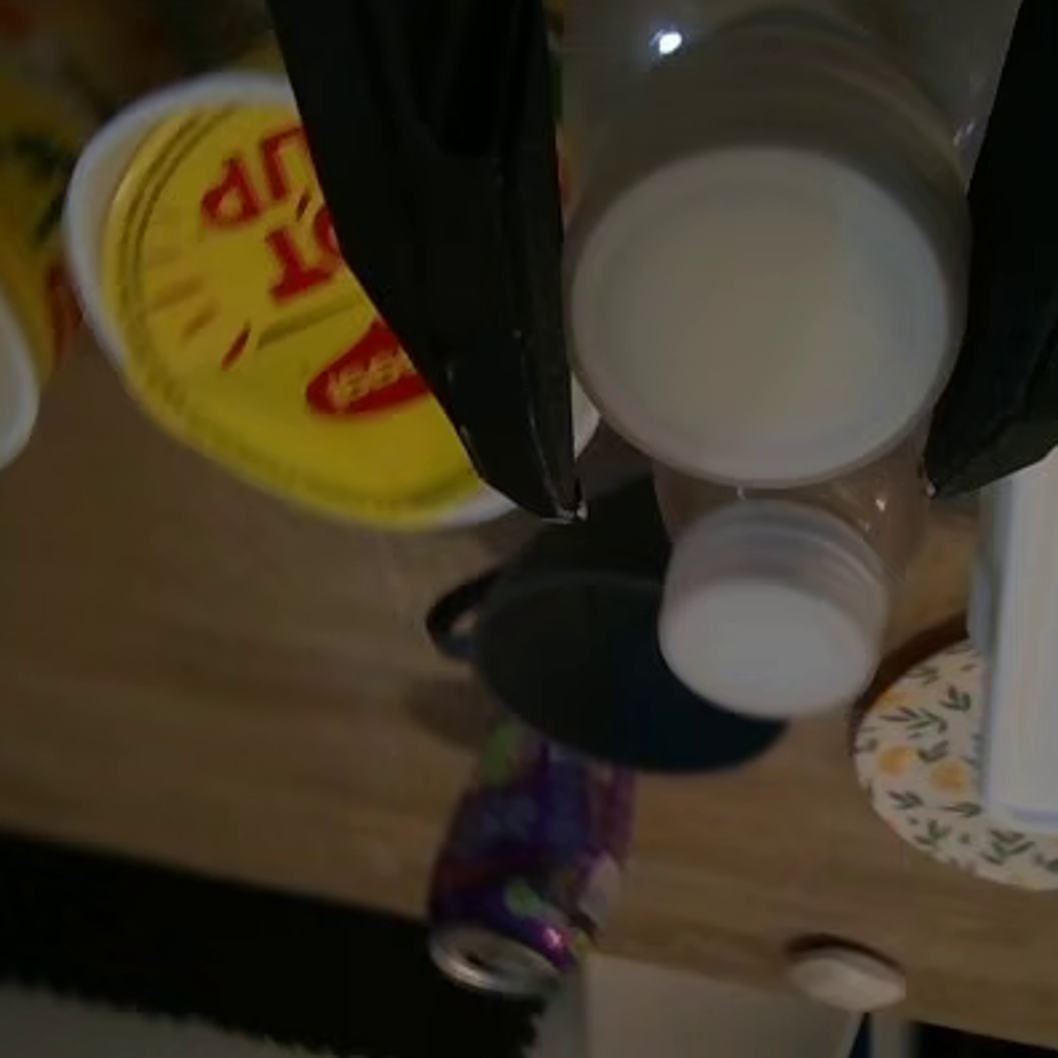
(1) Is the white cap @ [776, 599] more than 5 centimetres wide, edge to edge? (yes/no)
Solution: No
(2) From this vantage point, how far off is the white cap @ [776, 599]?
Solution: 13.5 centimetres
